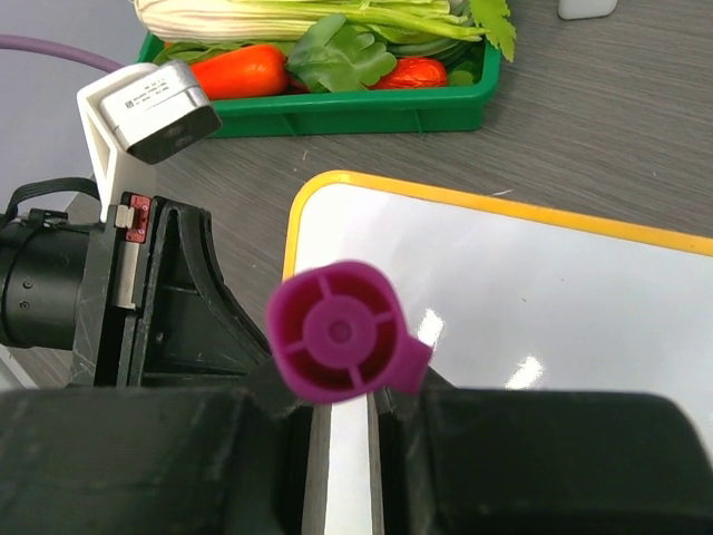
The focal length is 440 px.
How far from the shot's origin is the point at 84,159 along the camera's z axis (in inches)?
21.31

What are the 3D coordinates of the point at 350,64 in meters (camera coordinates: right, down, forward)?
(-0.006, -0.168, 0.361)

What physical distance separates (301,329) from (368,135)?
36.6 centimetres

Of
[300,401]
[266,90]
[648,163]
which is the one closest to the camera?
[300,401]

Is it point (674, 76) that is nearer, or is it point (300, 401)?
point (300, 401)

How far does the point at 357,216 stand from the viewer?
0.19 m

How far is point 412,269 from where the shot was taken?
0.19 meters

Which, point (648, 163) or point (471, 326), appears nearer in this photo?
point (471, 326)

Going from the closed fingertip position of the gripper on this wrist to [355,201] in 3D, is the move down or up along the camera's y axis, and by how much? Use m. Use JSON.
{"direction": "up", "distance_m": 0.046}

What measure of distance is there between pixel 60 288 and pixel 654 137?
39.6 cm

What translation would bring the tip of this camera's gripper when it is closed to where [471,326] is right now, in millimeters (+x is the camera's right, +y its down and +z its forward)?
(50, 6, 31)

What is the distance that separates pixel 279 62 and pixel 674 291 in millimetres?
336

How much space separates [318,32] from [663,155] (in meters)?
0.29

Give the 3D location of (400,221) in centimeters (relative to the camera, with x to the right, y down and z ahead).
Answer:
(1.8, -1.9, 18.3)

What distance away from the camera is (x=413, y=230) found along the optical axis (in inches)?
7.21

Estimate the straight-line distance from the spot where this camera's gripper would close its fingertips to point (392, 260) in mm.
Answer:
49

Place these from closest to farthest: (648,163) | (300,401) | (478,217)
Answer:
(300,401) → (478,217) → (648,163)

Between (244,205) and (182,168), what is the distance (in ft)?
0.33

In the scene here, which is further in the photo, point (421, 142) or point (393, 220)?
point (421, 142)

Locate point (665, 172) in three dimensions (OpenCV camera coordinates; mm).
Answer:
(227, -70, 319)

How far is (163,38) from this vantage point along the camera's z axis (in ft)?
1.35

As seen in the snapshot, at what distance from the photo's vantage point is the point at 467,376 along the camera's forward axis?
183 mm

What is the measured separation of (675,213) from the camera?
1.007ft

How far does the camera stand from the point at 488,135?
1.218ft

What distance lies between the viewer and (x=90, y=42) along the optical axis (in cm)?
49.2

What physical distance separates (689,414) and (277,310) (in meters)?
0.16

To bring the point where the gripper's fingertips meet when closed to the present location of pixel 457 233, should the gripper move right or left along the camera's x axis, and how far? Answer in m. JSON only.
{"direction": "right", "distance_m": 0.043}
